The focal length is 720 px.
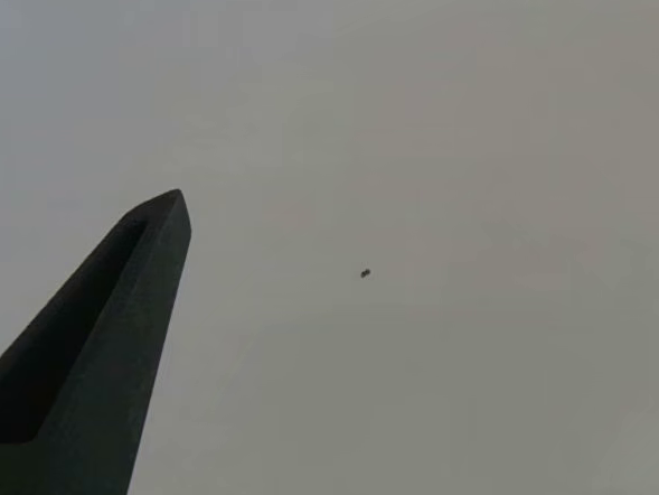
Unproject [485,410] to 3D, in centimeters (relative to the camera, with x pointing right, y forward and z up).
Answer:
(4.6, 20.7, -4.8)

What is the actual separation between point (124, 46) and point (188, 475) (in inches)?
11.52

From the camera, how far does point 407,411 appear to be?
212mm

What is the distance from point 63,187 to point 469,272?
0.184m

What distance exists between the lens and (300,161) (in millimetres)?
316

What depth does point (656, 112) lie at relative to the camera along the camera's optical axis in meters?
0.306

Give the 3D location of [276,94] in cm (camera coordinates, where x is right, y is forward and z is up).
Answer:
(-2.5, 36.3, 7.6)

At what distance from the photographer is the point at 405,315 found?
241 millimetres

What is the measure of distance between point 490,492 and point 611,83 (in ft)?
0.723

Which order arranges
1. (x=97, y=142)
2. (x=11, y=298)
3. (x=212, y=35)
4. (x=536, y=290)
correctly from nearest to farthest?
(x=536, y=290)
(x=11, y=298)
(x=97, y=142)
(x=212, y=35)

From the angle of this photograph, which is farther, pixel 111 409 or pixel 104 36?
pixel 104 36

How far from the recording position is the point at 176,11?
45.5 cm

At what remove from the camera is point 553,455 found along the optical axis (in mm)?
193

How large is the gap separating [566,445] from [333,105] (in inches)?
8.13

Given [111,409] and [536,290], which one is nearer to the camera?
[111,409]

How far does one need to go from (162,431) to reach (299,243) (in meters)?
0.087

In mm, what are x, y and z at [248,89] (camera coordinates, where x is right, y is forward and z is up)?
(-39, 370, 80)

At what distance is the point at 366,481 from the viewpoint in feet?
0.647

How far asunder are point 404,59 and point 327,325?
183mm

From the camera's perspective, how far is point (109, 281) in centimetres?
10.0

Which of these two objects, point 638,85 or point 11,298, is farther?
point 638,85

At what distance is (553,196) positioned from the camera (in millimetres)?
274

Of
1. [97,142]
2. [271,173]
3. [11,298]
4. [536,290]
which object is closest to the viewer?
[536,290]
